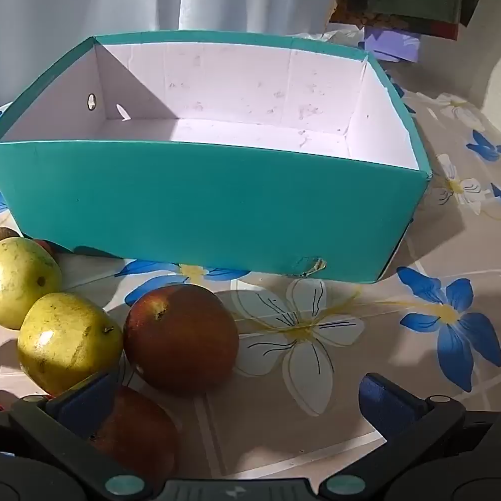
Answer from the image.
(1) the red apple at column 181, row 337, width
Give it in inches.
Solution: 2.5
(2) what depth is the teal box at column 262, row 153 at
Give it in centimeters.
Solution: 18.7
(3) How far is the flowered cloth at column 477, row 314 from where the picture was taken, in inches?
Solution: 10.4
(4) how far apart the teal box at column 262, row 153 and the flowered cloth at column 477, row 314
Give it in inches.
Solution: 8.7
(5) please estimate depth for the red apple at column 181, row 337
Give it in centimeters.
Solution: 19.3
